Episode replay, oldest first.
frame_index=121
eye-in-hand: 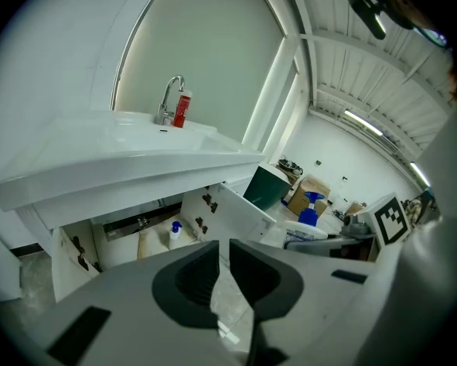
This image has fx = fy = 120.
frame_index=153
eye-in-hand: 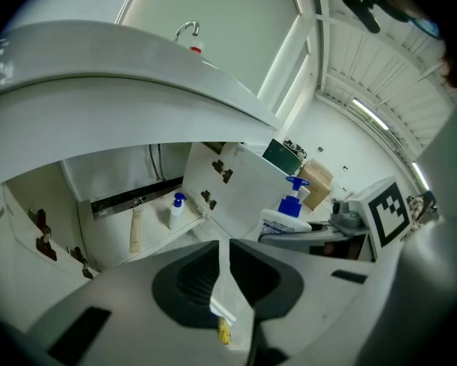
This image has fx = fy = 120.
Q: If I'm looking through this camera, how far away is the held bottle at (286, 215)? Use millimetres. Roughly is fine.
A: 145 mm
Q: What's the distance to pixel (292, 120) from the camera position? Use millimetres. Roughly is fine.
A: 2722 mm
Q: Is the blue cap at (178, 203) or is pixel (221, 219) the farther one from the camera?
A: pixel (221, 219)
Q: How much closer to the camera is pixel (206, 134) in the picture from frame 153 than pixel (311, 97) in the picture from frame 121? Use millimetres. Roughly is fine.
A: 2634 mm
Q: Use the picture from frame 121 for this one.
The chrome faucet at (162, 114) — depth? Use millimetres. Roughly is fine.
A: 508 mm
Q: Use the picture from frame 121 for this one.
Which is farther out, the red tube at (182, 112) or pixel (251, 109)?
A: pixel (251, 109)
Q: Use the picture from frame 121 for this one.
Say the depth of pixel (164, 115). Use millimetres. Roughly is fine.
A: 516 mm
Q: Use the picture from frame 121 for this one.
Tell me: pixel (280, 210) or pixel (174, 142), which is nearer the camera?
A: pixel (174, 142)
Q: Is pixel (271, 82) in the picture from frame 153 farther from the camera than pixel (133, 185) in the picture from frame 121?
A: yes
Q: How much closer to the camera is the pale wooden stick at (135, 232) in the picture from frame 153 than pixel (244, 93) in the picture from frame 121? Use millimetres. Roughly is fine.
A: 750 mm
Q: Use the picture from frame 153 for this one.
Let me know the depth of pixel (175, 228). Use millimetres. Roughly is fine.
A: 492 mm
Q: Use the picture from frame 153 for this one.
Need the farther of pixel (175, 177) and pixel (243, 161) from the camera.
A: pixel (175, 177)
